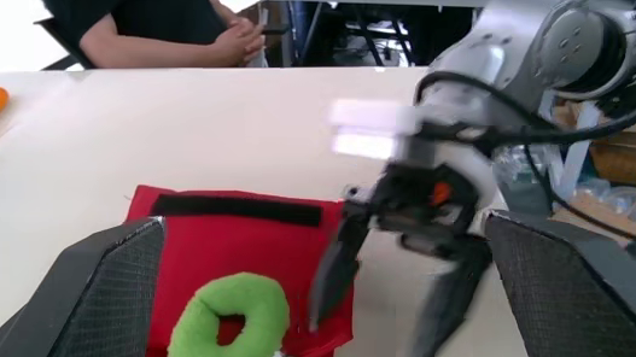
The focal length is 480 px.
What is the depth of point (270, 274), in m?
0.319
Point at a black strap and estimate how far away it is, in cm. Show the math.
Position in the image: (299, 214)
Endpoints: (154, 203), (321, 215)
Apparent size = sqrt((321 - 154)^2 + (215 - 203)^2) = 167 px
Real size ≈ 13.7 cm
Depth = focal length * real size / apparent size = 480 * 13.7 / 167 = 39.4 cm
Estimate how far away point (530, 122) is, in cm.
26.9
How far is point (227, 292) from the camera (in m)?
0.281
